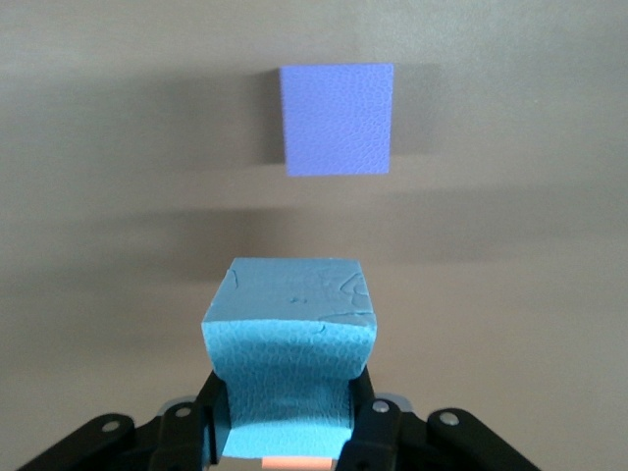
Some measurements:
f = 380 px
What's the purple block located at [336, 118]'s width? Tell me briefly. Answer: Close to 6.0 centimeters.
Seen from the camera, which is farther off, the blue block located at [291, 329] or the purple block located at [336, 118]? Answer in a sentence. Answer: That's the purple block.
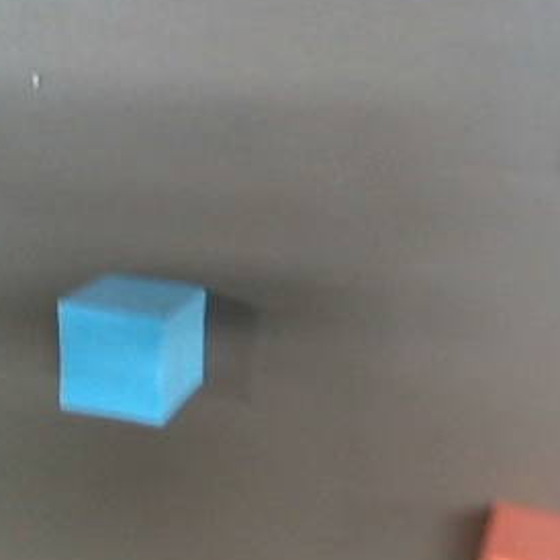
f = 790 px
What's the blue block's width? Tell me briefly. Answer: Close to 7.9 centimeters.
